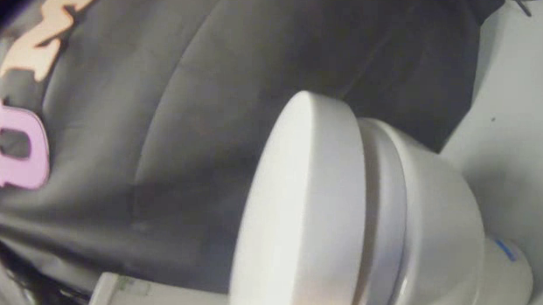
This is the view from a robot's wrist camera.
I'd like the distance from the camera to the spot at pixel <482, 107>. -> roughly 21.8 inches
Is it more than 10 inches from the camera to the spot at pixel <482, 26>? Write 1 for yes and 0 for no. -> 1
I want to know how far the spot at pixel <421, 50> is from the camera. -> roughly 22.8 inches
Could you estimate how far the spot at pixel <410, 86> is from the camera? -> roughly 23.8 inches
